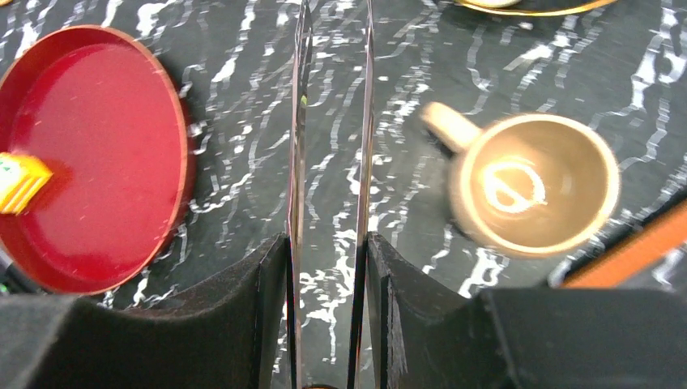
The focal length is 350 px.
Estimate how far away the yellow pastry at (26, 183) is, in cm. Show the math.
Real size ≈ 6.6 cm
Opposite edges: (26, 155), (26, 207)
Size in pixels = 207 − 155 = 52 px
Depth = focal length × real size ÷ size in pixels = 350 × 6.6 ÷ 52 = 44.4 cm
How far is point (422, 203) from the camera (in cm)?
31.5
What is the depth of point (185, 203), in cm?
36.6
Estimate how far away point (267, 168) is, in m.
0.356
